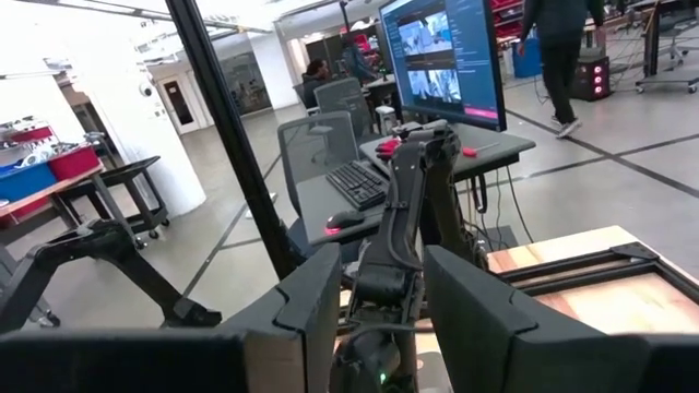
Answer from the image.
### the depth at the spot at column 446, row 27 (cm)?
100.9 centimeters.

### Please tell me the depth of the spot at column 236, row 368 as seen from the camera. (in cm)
3.6 centimeters.

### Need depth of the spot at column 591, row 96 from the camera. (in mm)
4836 millimeters.

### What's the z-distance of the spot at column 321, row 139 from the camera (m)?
2.043 meters.

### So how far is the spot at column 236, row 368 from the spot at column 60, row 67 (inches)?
191.4 inches.

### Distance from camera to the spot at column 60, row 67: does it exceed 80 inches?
Yes.

